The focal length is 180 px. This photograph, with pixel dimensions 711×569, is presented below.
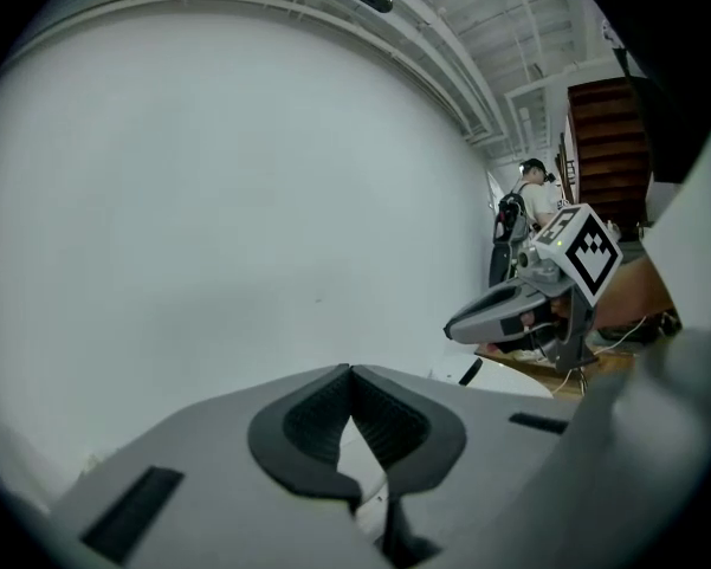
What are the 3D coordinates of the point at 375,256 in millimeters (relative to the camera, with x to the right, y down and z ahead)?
(82, -115, 715)

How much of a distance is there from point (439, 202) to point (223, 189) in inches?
47.29

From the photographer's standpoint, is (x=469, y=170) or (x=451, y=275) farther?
(x=469, y=170)

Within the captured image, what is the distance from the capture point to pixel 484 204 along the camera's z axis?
74.76 inches

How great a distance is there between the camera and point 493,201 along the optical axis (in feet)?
7.675

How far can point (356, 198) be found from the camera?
66.0 cm

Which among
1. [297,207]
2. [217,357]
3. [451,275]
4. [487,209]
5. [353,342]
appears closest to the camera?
[217,357]

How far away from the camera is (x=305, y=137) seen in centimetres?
52.5

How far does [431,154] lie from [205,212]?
4.608ft

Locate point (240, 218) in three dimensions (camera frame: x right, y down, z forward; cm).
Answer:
(-31.5, -18.2, 42.0)

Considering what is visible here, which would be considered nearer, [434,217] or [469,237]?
[434,217]

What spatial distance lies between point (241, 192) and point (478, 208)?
2205 mm

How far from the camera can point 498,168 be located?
2783 mm

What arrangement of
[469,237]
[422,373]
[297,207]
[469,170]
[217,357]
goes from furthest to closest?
1. [469,170]
2. [469,237]
3. [422,373]
4. [297,207]
5. [217,357]

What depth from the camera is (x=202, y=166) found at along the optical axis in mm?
343

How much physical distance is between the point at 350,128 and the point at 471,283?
1.473 metres

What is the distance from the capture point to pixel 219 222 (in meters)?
0.387

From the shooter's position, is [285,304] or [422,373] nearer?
[285,304]

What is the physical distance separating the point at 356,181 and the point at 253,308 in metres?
0.600

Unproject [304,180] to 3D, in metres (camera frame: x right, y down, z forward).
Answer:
(-0.168, -0.348, 0.529)

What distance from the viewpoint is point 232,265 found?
16.19 inches

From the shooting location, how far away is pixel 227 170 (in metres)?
0.386

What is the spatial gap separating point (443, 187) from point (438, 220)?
0.327 meters
